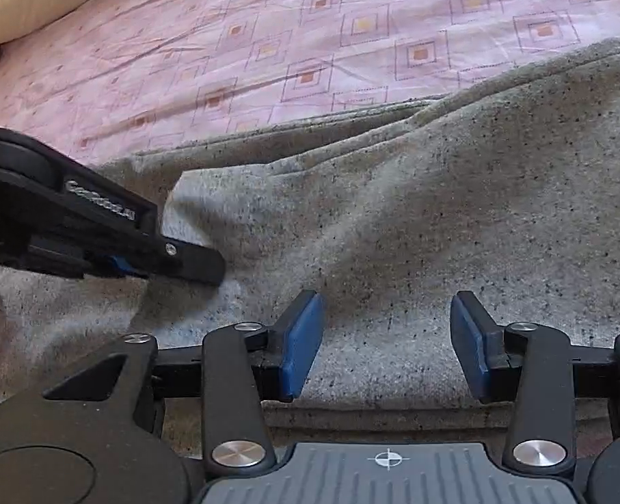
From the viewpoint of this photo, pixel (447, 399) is 158 millimetres away.
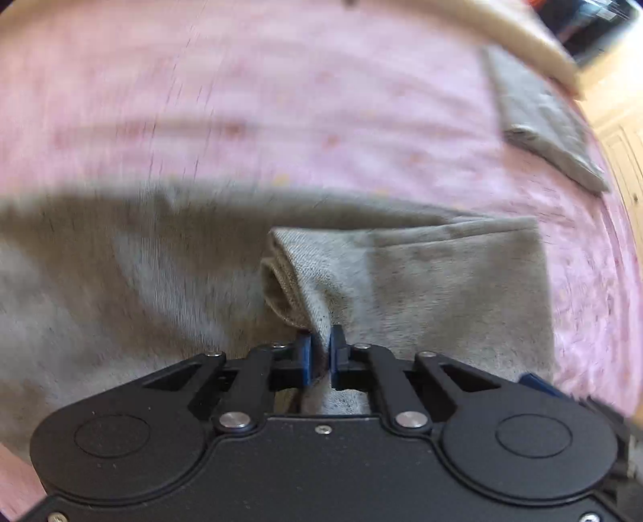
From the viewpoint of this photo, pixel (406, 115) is 327 millimetres away.
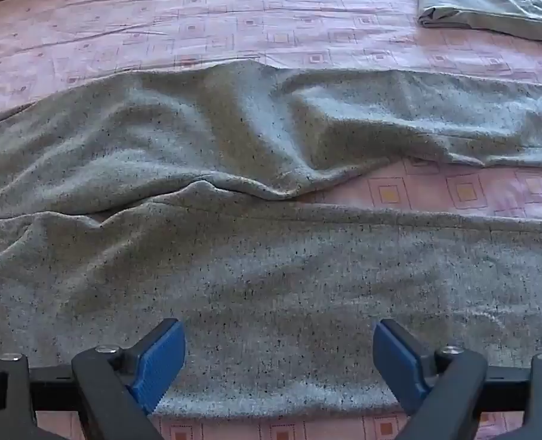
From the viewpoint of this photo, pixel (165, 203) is 383 millimetres away.
